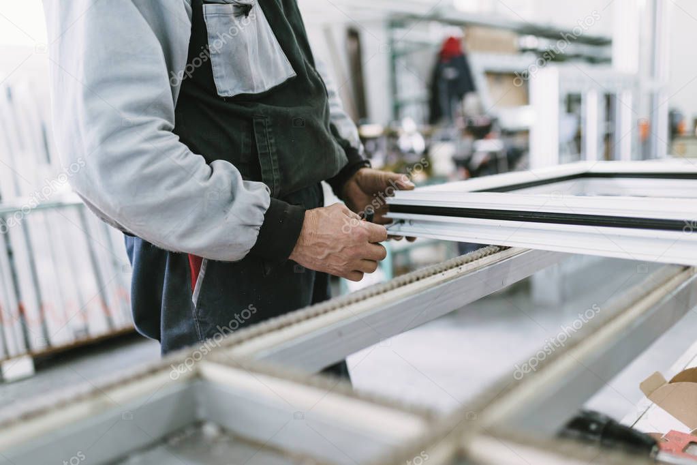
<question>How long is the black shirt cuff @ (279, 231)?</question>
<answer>9.0 centimeters.</answer>
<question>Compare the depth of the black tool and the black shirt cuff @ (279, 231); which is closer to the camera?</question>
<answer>The black tool.</answer>
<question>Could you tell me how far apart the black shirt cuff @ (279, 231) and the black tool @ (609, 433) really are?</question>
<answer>53.6 centimeters.</answer>
